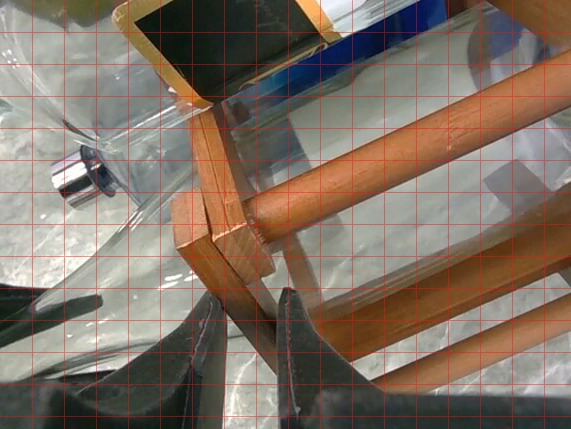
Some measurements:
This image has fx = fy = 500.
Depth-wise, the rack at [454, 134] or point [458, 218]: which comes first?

the rack at [454, 134]

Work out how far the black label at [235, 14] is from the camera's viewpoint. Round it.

13 cm

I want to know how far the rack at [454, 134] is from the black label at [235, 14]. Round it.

6 cm

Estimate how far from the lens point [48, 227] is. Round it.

37 cm

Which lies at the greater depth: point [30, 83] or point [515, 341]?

point [515, 341]

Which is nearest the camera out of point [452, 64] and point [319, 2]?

point [319, 2]

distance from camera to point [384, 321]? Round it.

18 cm

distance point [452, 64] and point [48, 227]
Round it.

31 cm

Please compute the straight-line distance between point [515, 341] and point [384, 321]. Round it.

5 cm

